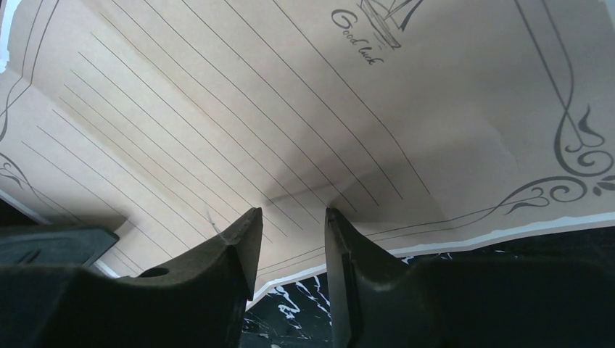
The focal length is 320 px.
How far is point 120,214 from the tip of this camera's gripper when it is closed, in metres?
0.117

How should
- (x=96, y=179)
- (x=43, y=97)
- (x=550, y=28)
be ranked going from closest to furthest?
1. (x=550, y=28)
2. (x=43, y=97)
3. (x=96, y=179)

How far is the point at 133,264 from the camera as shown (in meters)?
0.220

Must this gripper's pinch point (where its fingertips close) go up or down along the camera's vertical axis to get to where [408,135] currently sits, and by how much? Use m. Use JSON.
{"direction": "up", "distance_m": 0.032}

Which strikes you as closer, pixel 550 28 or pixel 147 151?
pixel 550 28

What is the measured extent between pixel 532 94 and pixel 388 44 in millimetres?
42

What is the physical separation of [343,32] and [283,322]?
0.806 feet

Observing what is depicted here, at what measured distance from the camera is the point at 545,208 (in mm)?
108

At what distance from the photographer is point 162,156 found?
15.4 centimetres

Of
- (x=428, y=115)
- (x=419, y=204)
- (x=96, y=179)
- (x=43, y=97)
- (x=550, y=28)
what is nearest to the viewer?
(x=550, y=28)

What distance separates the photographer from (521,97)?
3.44 inches

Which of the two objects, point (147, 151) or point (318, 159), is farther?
point (147, 151)

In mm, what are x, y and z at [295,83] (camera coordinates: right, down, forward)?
(-4, -32, 107)

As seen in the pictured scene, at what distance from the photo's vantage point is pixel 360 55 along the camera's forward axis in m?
0.094

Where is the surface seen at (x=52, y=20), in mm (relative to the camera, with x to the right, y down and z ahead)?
(-101, -62, 123)

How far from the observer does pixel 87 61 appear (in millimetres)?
130

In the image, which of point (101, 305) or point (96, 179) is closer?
point (101, 305)

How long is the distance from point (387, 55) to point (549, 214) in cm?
8.1

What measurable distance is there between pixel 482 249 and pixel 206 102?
0.419 feet

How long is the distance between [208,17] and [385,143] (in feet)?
0.238

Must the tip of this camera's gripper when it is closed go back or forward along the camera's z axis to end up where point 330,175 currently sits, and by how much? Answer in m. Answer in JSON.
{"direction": "back", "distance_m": 0.019}

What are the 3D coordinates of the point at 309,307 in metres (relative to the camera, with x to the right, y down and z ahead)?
(0.001, 0.096, 0.229)

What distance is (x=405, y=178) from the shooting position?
4.69 inches

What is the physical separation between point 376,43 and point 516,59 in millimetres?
37

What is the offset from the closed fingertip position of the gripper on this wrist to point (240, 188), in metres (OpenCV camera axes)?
(-0.025, -0.012, 0.004)

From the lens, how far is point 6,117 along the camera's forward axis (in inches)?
6.24

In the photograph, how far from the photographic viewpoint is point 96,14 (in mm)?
116
